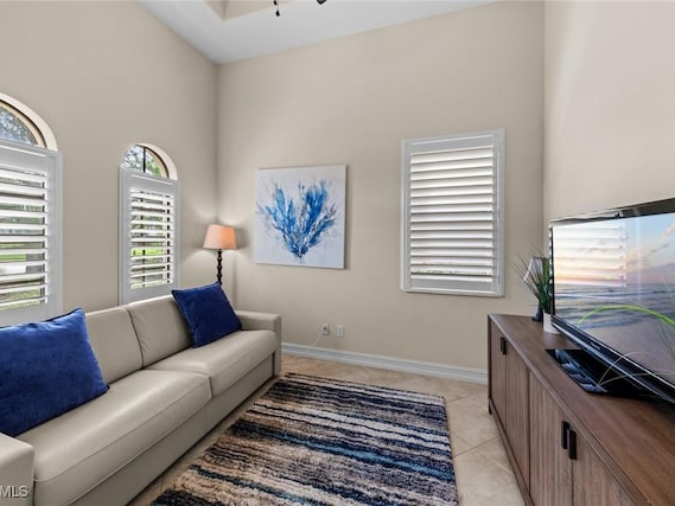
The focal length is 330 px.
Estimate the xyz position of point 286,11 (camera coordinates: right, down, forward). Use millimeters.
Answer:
(-472, -2226, 3042)

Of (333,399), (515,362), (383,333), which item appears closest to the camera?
(515,362)

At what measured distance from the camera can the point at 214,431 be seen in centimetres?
219

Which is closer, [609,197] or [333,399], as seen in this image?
[609,197]

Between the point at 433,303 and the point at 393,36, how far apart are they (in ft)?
8.65

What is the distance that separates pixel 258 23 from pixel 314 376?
3.45 m

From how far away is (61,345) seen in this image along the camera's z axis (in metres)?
1.68

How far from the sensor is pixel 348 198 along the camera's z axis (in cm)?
343

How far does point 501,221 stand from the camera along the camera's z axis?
117 inches

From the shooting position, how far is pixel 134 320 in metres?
2.37

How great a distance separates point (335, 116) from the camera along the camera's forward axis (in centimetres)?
347

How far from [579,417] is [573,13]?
2.52 m

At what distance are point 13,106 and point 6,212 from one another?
716 millimetres

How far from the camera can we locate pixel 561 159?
248cm

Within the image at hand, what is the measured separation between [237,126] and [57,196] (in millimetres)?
2092

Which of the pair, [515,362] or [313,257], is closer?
[515,362]

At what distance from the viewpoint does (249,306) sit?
12.6ft

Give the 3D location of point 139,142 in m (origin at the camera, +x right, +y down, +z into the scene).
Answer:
(-1.75, -0.97, 2.88)

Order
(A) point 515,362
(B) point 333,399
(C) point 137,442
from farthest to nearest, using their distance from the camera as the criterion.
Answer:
(B) point 333,399 → (A) point 515,362 → (C) point 137,442

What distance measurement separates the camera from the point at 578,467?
3.44ft

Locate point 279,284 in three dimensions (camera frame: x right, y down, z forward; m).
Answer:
(-0.66, 0.36, 3.73)

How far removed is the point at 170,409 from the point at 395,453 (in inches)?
52.6

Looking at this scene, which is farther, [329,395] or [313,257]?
[313,257]
